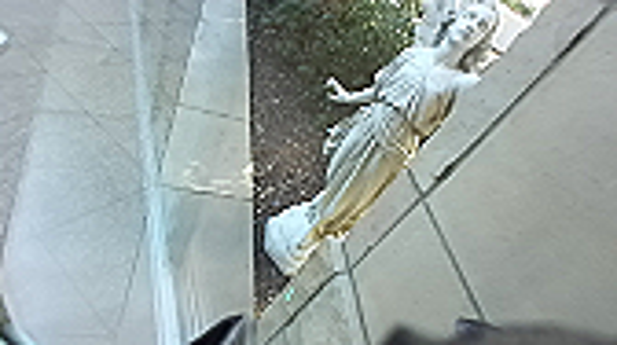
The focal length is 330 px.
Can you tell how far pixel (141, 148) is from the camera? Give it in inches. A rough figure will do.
roughly 61 inches
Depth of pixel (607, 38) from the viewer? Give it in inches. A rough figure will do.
roughly 16 inches
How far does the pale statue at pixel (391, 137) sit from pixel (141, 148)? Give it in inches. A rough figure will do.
roughly 46 inches
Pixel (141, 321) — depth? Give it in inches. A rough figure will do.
roughly 46 inches
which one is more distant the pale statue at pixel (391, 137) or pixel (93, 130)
pixel (93, 130)
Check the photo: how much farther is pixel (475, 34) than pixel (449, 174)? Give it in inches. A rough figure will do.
roughly 17 inches
